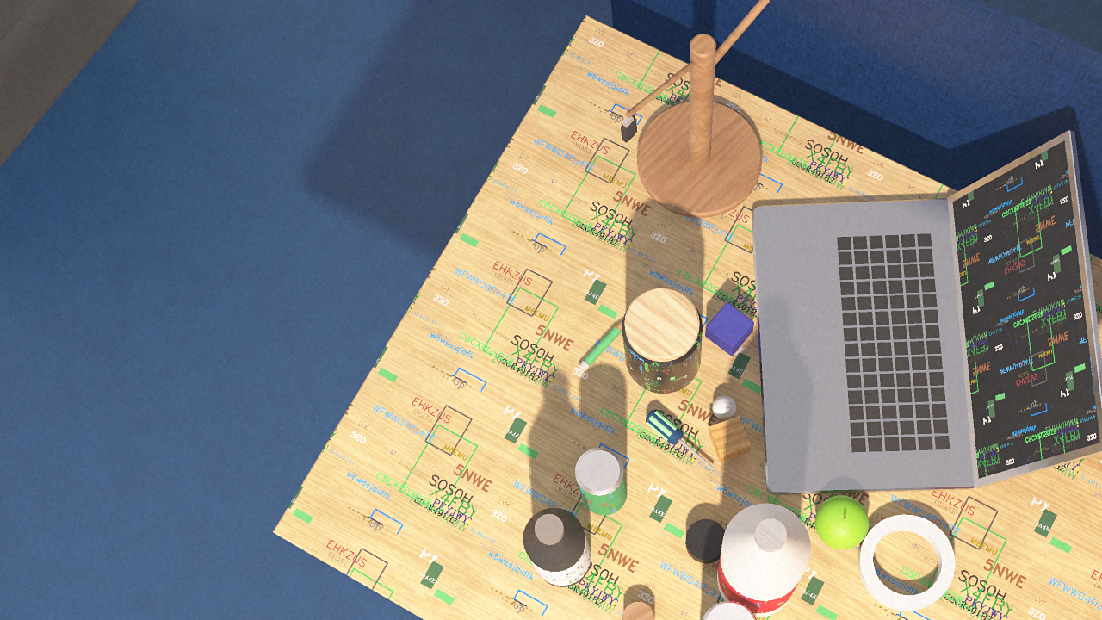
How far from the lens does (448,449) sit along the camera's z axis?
1.902 meters

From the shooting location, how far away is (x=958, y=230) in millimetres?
1907

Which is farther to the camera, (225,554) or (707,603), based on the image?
(225,554)

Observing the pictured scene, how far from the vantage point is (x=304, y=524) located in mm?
1888

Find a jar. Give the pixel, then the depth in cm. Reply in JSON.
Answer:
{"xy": [662, 340], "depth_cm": 176.6}

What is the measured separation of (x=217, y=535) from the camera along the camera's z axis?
2.847 metres

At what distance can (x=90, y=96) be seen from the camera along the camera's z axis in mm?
3123

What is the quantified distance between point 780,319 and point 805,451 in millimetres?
162

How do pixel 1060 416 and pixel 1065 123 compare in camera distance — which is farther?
pixel 1065 123

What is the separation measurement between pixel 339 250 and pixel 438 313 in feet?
3.522

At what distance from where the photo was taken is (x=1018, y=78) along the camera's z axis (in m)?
1.796

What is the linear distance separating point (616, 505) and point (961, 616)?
0.404m

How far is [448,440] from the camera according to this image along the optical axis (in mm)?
1905

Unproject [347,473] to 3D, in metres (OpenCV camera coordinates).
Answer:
(-0.241, 0.193, 1.902)

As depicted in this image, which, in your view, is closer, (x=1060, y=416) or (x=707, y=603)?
(x=1060, y=416)

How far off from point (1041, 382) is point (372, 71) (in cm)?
169.7

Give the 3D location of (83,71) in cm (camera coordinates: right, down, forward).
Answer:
(-91.4, -46.5, 314.0)

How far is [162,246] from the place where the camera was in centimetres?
301.8
